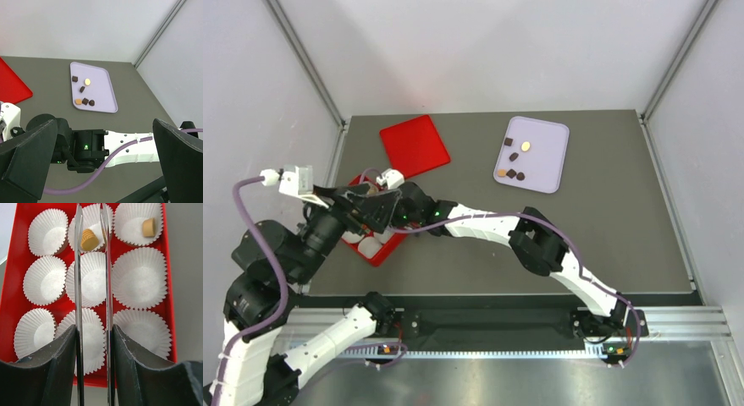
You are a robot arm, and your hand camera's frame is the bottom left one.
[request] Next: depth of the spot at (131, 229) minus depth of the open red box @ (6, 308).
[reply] 0.035 meters
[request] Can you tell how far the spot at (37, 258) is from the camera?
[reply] 0.269 meters
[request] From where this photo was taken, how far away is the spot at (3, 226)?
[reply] 0.316 meters
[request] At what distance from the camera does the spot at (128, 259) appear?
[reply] 0.220 meters
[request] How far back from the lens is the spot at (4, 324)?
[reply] 0.204 meters
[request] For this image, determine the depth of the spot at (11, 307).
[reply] 0.216 meters
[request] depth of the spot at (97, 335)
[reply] 0.220 meters
